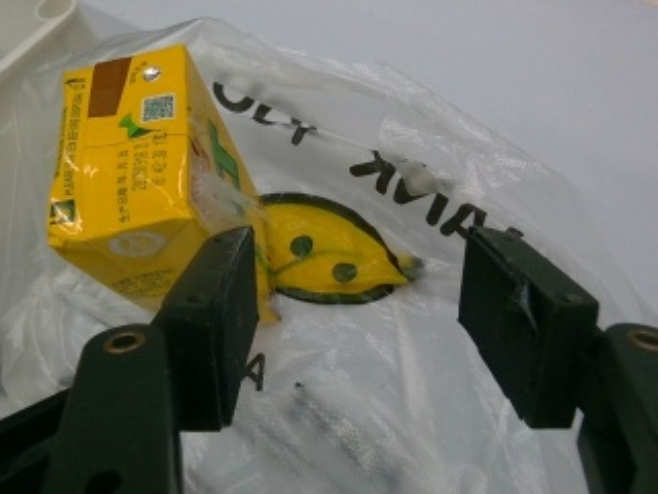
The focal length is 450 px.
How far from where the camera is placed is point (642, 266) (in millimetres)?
202

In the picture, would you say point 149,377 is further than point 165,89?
No

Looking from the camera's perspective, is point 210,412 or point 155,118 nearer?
point 210,412

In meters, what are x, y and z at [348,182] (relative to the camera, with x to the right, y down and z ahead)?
(0.010, -0.032, 0.222)

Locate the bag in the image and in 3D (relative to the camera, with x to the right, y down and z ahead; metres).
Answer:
(517, 155), at (0.075, -0.037, 0.177)

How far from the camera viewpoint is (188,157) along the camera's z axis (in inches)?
4.82

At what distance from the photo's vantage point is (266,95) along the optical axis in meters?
0.218

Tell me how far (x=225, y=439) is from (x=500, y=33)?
0.270m

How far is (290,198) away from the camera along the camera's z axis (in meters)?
0.234

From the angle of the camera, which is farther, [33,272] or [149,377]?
[33,272]

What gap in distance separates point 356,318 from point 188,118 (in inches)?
4.59

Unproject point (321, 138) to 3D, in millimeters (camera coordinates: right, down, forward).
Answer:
(-3, -55, 226)

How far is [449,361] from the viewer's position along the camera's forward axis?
192mm

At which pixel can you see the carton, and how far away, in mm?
[140, 206], 116 mm

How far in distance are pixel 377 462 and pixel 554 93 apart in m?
0.214

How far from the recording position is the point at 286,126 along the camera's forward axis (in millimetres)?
231

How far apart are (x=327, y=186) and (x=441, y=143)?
0.225ft

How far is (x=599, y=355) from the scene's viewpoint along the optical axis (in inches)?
2.77

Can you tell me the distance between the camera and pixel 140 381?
6.1 centimetres
